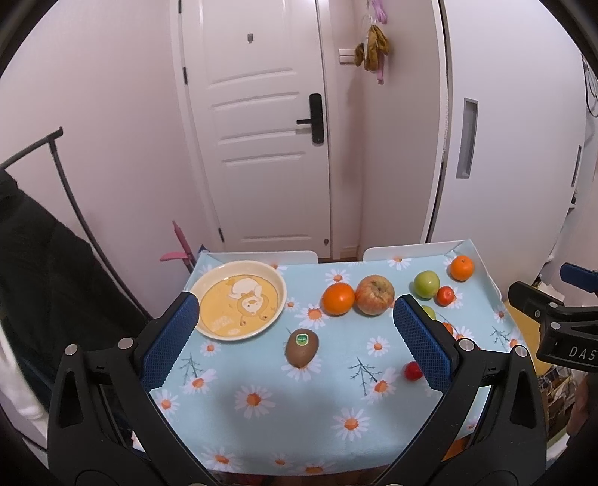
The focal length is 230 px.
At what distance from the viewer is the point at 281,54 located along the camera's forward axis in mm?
921

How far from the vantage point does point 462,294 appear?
37.9 cm

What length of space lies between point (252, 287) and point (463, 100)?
2.047ft

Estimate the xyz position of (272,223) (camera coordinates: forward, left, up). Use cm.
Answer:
(148.8, 16.6, 3.5)

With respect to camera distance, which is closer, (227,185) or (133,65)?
(133,65)

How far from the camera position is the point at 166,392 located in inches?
10.27

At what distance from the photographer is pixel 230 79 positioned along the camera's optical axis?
999 millimetres

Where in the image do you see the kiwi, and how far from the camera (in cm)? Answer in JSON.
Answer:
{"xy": [302, 347], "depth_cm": 30.9}

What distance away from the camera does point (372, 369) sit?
29.4cm

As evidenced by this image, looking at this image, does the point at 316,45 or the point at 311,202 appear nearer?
the point at 316,45

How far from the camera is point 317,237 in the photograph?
1.534 metres

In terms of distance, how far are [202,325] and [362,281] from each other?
300mm

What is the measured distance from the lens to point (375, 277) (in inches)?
15.01

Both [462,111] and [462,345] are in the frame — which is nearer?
[462,345]

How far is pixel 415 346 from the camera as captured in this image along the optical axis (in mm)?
83

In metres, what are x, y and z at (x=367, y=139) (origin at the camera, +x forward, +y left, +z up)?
(1.040, -0.346, 0.442)

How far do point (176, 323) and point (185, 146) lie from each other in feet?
4.424

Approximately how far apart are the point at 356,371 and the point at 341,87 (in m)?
1.190
